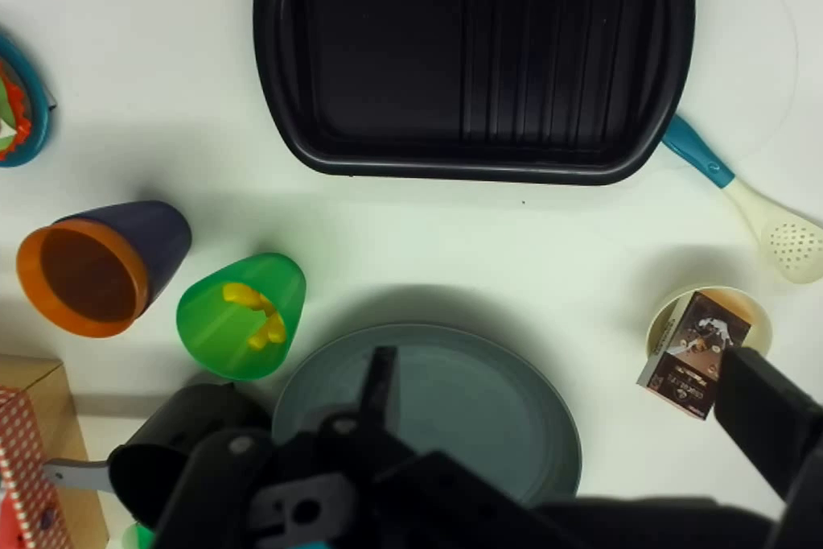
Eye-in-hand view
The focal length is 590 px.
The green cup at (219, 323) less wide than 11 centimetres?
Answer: Yep.
